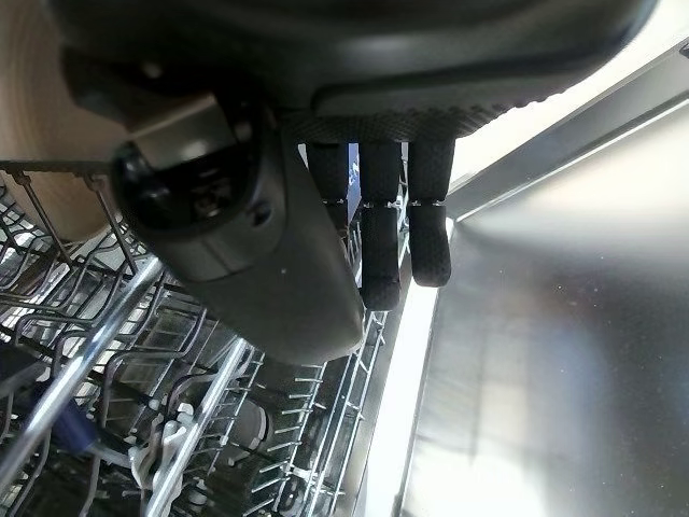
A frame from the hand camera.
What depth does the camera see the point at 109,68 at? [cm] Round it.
4 centimeters from the camera.
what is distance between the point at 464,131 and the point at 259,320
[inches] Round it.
About 2 inches.
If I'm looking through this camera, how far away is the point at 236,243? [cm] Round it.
The point at 236,243 sits about 5 centimeters away.
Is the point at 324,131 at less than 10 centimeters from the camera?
Yes.
